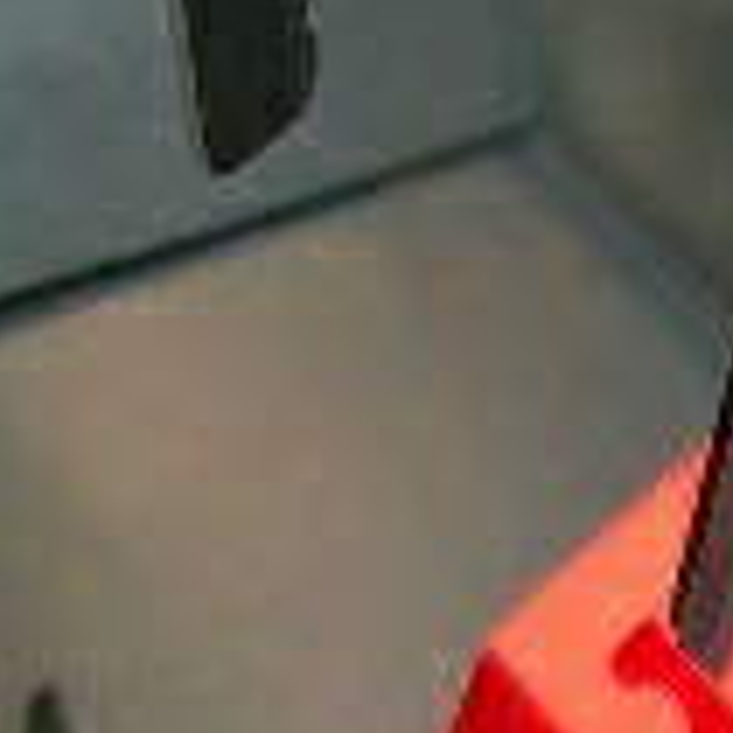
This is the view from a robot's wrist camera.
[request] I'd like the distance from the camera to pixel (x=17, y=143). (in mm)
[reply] About 423 mm
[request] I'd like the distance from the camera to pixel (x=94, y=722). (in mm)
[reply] About 324 mm
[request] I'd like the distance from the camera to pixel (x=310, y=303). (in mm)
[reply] About 476 mm
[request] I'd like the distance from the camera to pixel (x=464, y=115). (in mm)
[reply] About 586 mm
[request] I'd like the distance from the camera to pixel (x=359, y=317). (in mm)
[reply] About 480 mm
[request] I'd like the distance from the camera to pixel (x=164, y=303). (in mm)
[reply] About 448 mm
